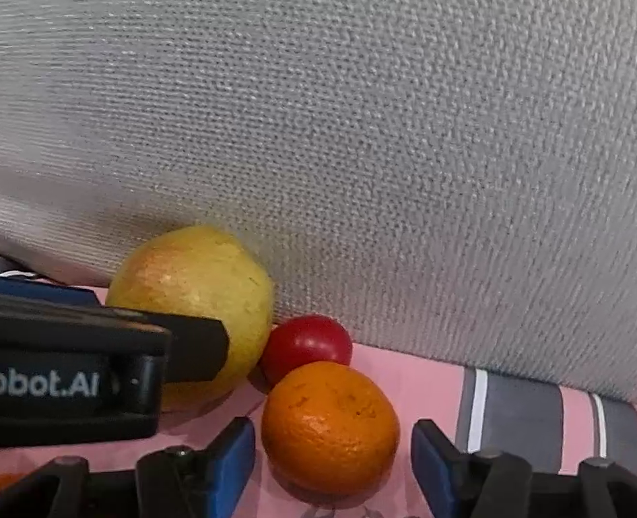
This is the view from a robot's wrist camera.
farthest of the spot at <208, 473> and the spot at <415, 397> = the spot at <415, 397>
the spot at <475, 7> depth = 4.6 inches
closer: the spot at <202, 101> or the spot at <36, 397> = the spot at <36, 397>
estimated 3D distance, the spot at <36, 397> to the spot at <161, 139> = 4.4 inches
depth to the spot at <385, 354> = 7.5 inches
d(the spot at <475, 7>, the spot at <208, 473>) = 5.1 inches
